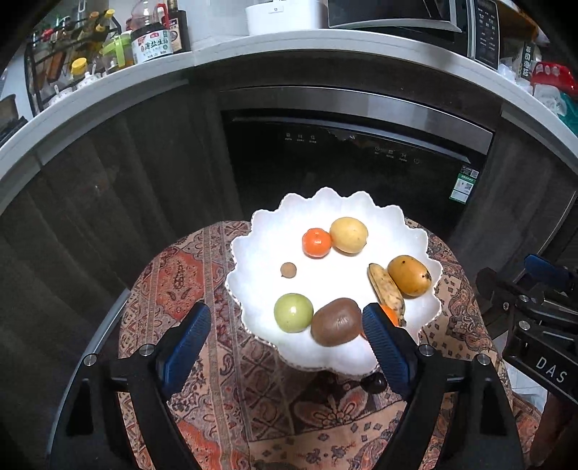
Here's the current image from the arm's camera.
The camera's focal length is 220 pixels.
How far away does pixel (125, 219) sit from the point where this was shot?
The depth is 35.6 cm.
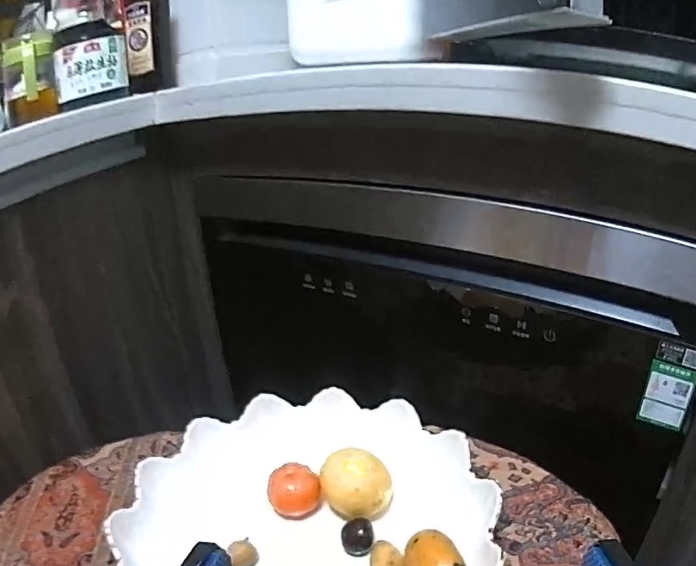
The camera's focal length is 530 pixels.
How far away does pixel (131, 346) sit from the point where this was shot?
The depth is 66.8 cm.
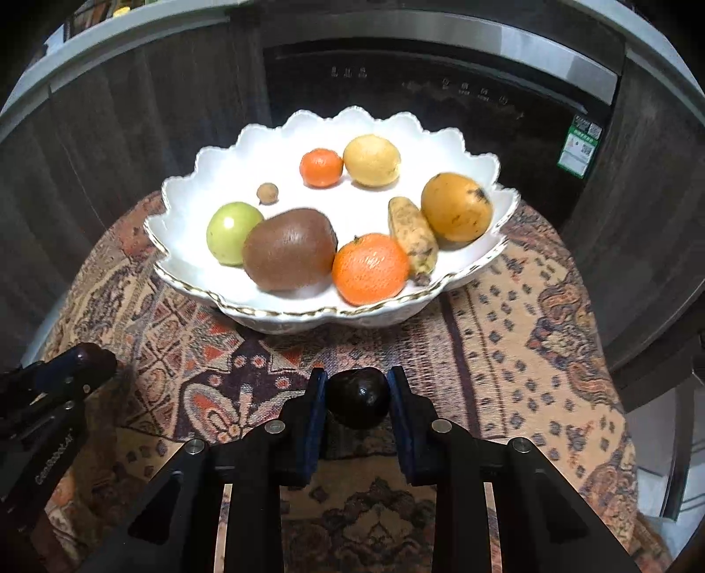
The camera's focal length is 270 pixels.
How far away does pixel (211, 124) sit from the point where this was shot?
The depth is 40.2 cm.
